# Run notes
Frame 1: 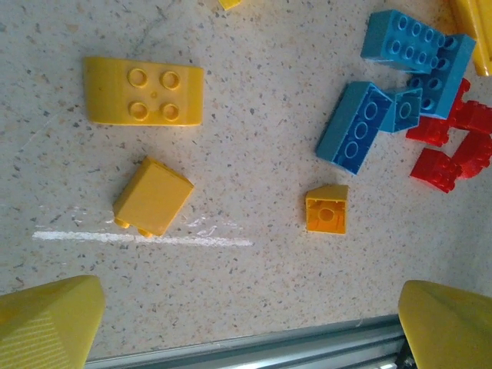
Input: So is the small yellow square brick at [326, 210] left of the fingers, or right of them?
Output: right
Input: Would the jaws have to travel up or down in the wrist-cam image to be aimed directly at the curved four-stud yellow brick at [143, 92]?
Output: up
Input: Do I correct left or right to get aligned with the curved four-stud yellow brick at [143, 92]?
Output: left
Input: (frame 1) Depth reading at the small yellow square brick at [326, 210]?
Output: 23.9 cm
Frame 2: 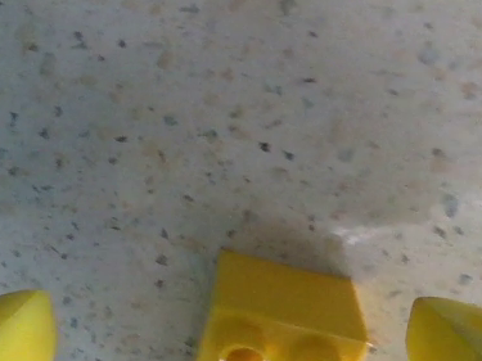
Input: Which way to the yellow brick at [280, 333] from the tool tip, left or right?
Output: right
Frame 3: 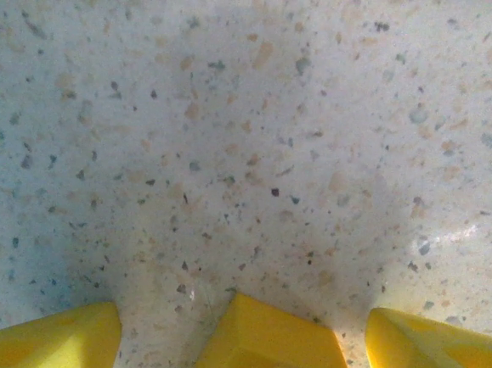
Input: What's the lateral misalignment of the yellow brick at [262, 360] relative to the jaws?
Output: right by 0.5 cm
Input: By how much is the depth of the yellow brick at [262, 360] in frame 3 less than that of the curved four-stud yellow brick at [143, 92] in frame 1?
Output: 7.9 cm
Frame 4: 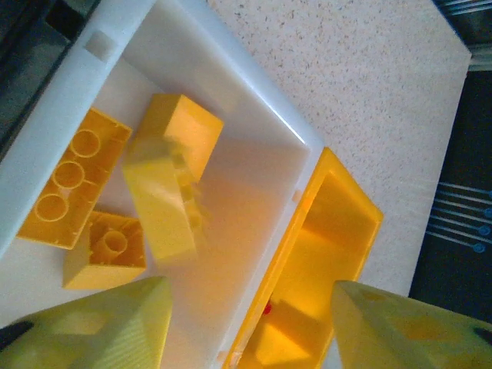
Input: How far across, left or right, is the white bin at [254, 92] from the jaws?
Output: right by 0.1 cm
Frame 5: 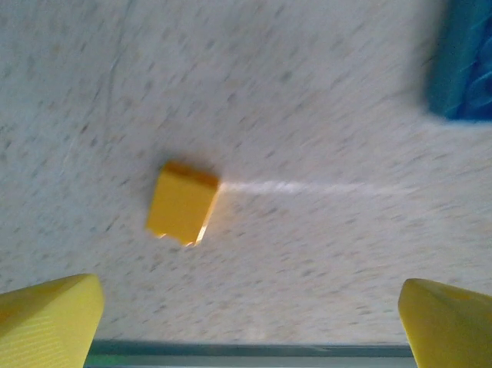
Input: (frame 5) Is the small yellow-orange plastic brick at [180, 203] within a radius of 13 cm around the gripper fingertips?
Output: yes
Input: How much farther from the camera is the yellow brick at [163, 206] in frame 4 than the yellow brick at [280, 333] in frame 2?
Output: 5.0 cm
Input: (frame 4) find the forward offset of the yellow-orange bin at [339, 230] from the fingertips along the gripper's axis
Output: 14.9 cm
